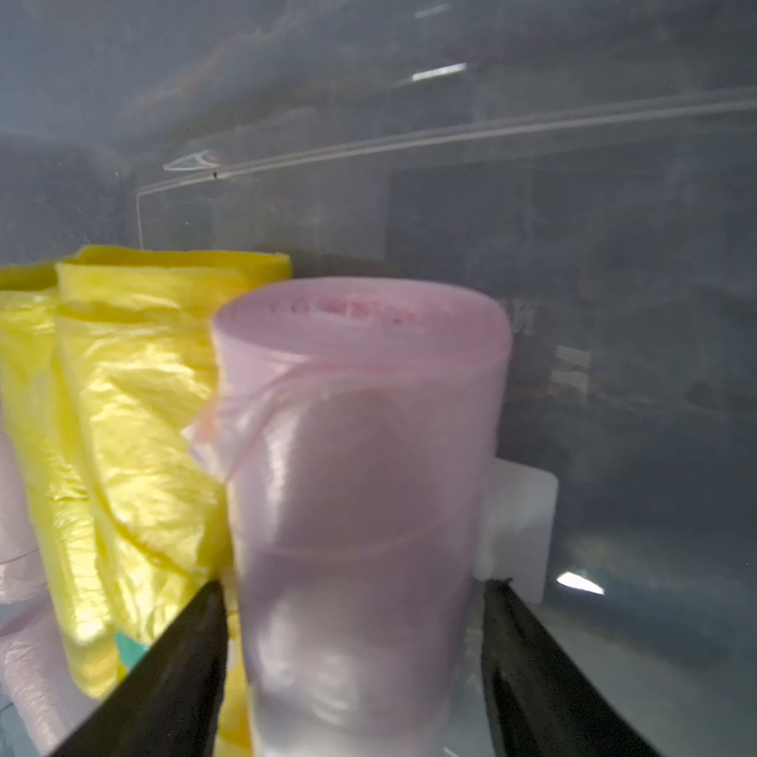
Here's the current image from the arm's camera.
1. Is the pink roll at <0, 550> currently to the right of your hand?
No.
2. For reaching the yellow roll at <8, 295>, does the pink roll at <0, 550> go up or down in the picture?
Up.
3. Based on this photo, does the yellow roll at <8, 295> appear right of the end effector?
No.
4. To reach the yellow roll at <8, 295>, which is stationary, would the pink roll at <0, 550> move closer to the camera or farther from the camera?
Closer.
